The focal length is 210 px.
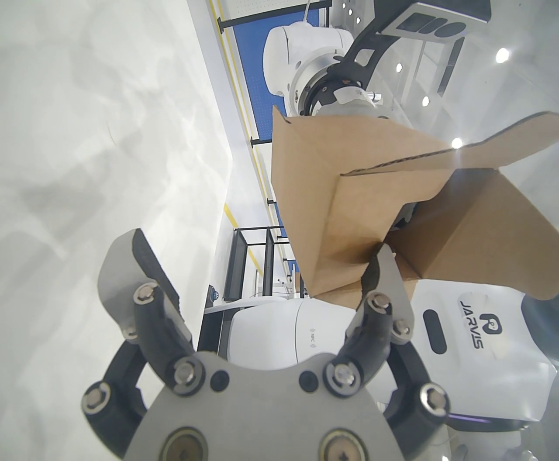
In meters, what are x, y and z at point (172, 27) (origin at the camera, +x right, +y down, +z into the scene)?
(-0.147, -0.322, 0.301)

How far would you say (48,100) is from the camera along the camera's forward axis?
0.140 meters

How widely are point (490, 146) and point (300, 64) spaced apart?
0.205 metres

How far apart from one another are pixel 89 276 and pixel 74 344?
5.5 centimetres

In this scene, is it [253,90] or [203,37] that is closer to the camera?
[203,37]

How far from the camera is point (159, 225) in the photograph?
273mm

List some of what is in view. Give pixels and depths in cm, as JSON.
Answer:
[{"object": "blue panel", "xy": [257, 65], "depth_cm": 241.5}]

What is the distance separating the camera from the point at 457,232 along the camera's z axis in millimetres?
110

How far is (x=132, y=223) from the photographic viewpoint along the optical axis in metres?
0.227

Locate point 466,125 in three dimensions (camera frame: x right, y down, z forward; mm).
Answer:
(3469, -1896, 3372)

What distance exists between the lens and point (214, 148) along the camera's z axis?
1.558ft

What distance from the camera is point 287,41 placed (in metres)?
0.221

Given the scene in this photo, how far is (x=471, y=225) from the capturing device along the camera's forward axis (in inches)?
4.08

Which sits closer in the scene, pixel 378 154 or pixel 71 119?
pixel 378 154

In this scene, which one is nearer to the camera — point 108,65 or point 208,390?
point 208,390

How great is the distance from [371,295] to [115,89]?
29.0 cm

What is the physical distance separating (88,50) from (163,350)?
0.859 feet

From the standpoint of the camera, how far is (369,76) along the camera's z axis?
197 millimetres
